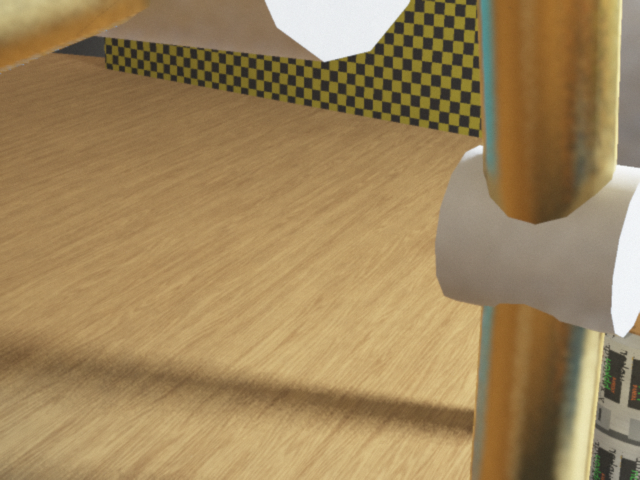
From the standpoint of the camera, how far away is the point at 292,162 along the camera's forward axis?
3.89 meters

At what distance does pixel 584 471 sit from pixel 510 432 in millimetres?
43

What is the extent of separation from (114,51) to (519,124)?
5.36 m

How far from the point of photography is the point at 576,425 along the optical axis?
475 mm

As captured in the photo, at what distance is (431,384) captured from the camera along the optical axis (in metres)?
2.21

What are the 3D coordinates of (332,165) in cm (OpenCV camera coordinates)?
(4.4, -26.2, 385.9)

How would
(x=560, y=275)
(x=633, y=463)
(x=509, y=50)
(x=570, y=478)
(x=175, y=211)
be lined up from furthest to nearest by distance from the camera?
(x=175, y=211) → (x=633, y=463) → (x=570, y=478) → (x=560, y=275) → (x=509, y=50)

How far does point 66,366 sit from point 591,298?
1946 mm

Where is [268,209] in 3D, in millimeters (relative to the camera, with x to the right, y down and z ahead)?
(-157, -93, 3341)

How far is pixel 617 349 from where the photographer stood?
1.793 ft

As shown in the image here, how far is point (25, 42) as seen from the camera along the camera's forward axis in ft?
0.49

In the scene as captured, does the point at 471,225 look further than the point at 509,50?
Yes

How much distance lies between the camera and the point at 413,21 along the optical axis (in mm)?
4381

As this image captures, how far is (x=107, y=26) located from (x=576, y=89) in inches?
10.70

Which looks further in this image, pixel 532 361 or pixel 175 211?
pixel 175 211

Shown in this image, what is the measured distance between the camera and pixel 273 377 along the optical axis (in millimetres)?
2228

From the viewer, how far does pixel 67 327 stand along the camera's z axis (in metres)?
2.45

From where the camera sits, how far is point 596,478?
1.882ft

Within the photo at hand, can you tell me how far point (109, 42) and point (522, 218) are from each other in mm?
5368

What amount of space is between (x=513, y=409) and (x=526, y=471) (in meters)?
0.03

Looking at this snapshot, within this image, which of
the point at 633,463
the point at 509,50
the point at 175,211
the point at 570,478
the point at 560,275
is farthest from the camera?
the point at 175,211

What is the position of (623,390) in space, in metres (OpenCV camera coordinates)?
(0.152, 0.075, 0.549)
